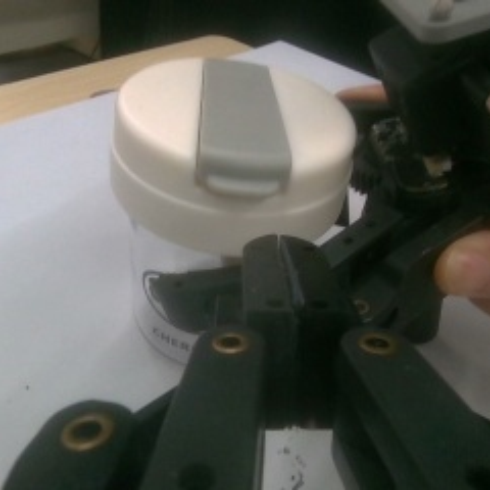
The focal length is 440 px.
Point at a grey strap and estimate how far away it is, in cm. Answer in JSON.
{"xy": [241, 123], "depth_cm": 13.0}
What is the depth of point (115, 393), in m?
0.189
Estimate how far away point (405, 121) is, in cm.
14.0
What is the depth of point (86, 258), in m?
0.243
